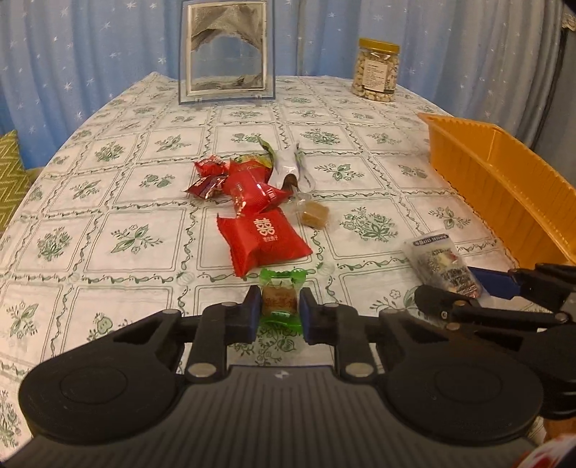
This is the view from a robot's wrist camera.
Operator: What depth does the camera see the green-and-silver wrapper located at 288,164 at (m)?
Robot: Roughly 0.256 m.
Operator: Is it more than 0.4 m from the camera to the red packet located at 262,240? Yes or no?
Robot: No
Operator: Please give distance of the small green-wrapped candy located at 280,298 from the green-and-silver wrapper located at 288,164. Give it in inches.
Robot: Roughly 5.9 in.
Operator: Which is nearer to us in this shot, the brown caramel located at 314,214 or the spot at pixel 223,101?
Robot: Closer: the brown caramel located at 314,214
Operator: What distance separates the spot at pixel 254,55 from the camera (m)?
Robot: Roughly 0.407 m.
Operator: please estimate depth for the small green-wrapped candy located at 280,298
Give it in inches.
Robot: Depth: 5.7 in.
